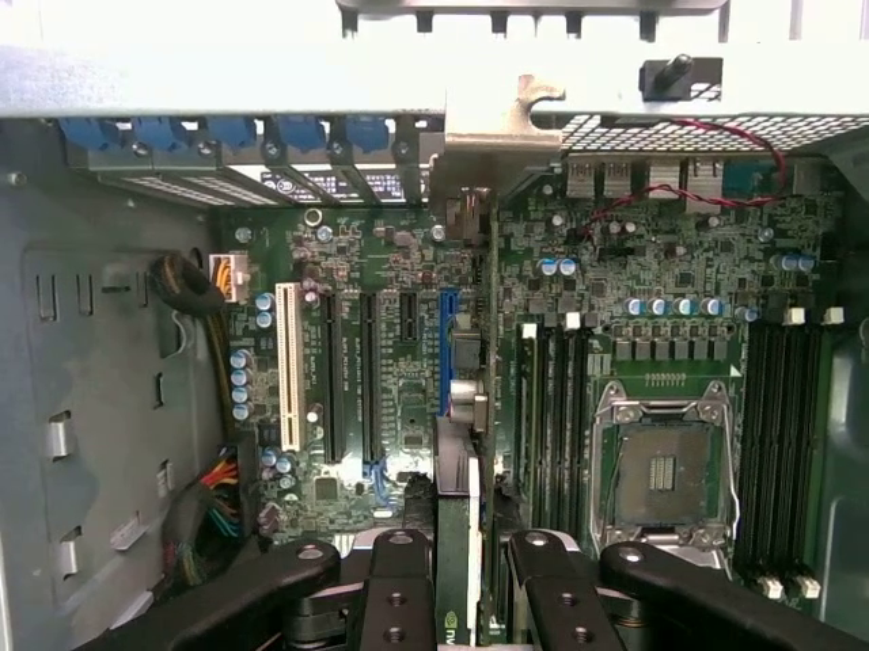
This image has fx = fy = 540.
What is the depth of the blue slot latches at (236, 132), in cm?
15.3
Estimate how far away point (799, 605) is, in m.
0.300
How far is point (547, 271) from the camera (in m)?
0.268
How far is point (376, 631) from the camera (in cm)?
7.6
